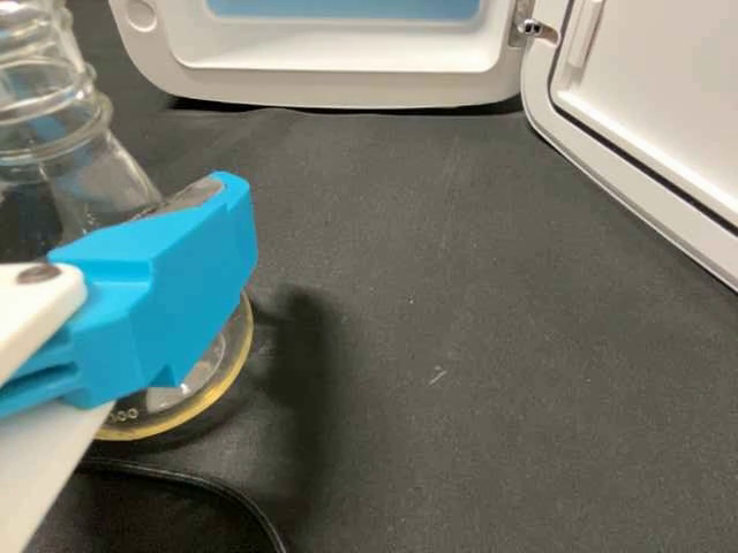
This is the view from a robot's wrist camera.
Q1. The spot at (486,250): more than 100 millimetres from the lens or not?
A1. yes

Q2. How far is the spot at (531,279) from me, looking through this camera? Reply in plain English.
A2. The range from the camera to the spot at (531,279) is 259 millimetres.

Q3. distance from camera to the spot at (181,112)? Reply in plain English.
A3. Measured from the camera, the spot at (181,112) is 365 millimetres away.

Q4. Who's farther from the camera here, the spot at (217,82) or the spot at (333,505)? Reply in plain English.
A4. Comparing the spot at (217,82) with the spot at (333,505), the object at greater depth is the spot at (217,82).

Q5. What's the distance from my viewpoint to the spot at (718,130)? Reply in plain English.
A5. Relative to the camera, the spot at (718,130) sits at a depth of 247 millimetres.

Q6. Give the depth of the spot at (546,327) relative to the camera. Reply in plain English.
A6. In camera coordinates, the spot at (546,327) has a depth of 236 millimetres.

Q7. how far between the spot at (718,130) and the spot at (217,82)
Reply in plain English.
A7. Going straight from the spot at (718,130) to the spot at (217,82) covers 302 millimetres.

